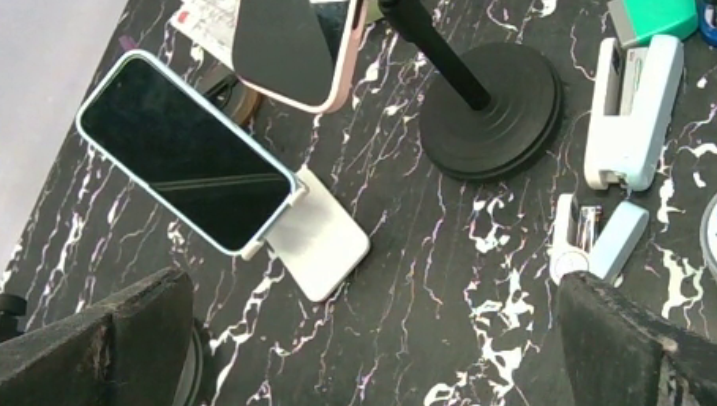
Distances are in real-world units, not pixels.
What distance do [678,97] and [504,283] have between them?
6.56 inches

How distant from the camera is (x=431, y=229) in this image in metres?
0.499

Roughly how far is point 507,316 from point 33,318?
521 mm

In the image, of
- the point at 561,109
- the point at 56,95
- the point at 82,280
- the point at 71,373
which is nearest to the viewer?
the point at 71,373

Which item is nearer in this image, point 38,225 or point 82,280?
point 82,280

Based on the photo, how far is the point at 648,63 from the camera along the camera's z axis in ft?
1.377

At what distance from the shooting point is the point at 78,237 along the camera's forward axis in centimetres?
74.0

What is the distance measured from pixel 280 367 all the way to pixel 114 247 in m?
0.262

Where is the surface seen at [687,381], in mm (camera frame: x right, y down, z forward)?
(40, 22, 81)

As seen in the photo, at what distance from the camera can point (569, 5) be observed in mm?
505

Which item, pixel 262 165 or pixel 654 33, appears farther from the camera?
pixel 262 165

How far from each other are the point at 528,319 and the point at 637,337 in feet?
1.135

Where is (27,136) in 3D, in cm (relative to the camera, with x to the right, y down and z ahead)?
(-39.8, -8.0, 85.4)

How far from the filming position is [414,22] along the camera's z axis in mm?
403

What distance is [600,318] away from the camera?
0.115 metres

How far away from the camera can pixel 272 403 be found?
1.708 feet

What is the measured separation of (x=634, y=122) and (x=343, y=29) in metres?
0.203

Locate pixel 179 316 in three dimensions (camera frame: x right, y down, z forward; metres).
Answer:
(-0.036, 0.023, 0.143)

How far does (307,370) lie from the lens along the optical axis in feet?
1.689

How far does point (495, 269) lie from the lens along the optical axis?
0.459m

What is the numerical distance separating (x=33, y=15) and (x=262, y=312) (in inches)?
20.56

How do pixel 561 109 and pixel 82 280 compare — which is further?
pixel 82 280

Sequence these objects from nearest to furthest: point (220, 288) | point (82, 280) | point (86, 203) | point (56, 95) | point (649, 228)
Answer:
point (649, 228) < point (220, 288) < point (82, 280) < point (86, 203) < point (56, 95)
